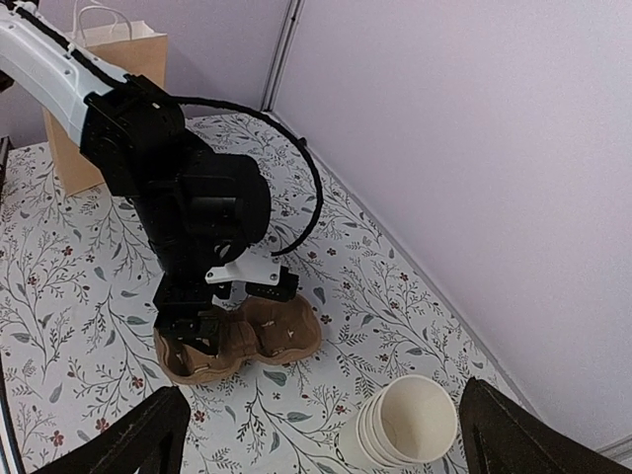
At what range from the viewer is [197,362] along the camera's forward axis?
14.57 inches

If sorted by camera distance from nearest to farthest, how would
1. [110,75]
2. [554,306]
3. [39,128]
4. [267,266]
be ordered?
[110,75]
[267,266]
[554,306]
[39,128]

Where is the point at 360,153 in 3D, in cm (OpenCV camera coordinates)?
(9.5, -17.9, 72.4)

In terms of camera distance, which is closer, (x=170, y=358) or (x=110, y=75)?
(x=110, y=75)

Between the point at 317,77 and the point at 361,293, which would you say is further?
the point at 317,77

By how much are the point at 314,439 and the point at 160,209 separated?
0.324 m

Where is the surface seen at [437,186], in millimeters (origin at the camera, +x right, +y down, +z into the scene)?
(222, -90, 589)

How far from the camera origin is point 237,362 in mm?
372

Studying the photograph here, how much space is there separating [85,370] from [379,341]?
1.397ft

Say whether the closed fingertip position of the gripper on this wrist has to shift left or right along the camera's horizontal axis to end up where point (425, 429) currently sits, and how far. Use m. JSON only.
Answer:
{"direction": "right", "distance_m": 0.103}

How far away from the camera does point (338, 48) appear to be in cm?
69.3

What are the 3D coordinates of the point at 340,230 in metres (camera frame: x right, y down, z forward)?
(0.044, -0.008, 0.651)

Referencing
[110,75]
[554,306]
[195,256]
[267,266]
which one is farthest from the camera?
[554,306]

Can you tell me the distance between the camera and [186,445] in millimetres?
316

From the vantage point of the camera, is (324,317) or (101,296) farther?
(324,317)

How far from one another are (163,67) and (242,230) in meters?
0.423

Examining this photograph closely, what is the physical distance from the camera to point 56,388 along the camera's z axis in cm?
29.8

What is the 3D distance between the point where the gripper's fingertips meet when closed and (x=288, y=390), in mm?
350

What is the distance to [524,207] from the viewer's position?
46.5 cm

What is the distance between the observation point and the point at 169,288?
0.320 metres

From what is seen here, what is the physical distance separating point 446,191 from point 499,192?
0.104 metres

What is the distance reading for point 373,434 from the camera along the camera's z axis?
0.862ft

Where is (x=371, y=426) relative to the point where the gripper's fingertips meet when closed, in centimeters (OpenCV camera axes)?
(4.7, 12.0, 17.4)

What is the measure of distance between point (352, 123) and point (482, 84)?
32.0cm

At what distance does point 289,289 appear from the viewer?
34.1 cm

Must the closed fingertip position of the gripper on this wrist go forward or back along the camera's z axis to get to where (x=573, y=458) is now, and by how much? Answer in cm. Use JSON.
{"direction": "back", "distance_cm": 4.8}

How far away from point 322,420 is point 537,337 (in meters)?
0.390
